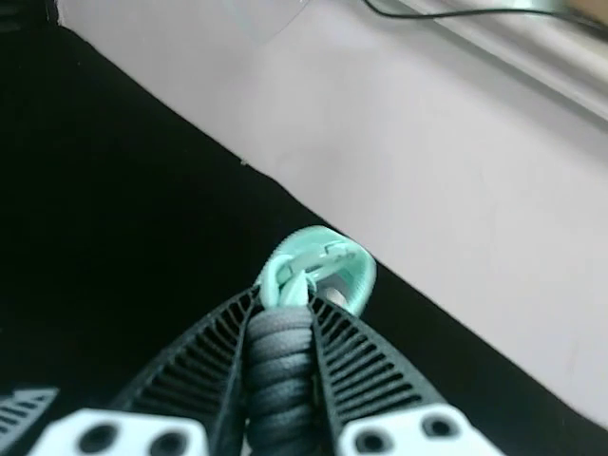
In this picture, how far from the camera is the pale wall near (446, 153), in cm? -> 40.6 cm.
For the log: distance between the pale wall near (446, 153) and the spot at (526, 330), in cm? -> 21.1 cm.
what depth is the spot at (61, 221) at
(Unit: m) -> 0.415 m.
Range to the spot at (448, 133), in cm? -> 39.4 cm.
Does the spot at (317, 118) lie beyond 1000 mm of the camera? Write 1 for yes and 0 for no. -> 0
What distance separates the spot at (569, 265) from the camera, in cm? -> 40.6 cm.
